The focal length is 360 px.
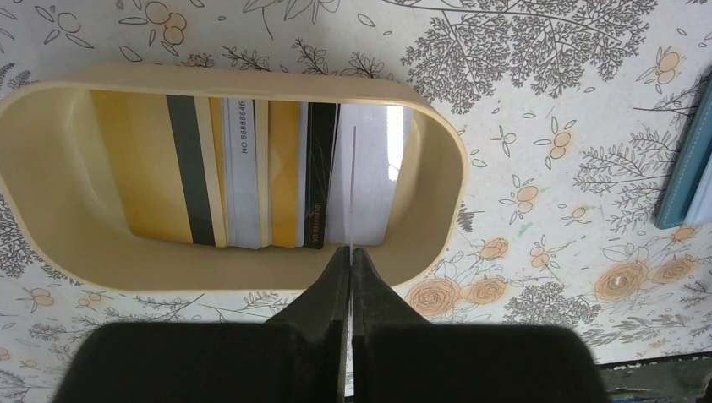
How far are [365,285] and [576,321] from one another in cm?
27.5

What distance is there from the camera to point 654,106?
19.7cm

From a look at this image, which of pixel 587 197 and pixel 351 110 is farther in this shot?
pixel 587 197

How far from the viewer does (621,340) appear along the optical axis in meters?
0.313

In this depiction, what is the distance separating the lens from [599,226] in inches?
9.48

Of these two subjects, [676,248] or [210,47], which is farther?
[676,248]

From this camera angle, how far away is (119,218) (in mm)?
192

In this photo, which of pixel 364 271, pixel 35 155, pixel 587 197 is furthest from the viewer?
pixel 587 197

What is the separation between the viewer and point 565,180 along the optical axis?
21.7 cm

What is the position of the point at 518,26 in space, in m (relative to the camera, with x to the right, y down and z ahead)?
(0.076, -0.082, 0.169)

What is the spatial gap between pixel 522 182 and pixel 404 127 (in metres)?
0.087

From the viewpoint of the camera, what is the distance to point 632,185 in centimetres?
22.5

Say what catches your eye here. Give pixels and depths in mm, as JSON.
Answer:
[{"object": "yellow oval tray", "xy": [438, 167], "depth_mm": 177}, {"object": "white credit card", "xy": [353, 167], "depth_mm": 185}]

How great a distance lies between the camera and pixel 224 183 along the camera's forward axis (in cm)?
18.0

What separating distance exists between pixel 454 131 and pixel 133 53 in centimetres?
14.4

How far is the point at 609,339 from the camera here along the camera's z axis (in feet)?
1.018

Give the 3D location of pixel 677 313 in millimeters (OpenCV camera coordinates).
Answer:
(271, 94, 300)

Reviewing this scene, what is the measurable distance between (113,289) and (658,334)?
0.413 meters
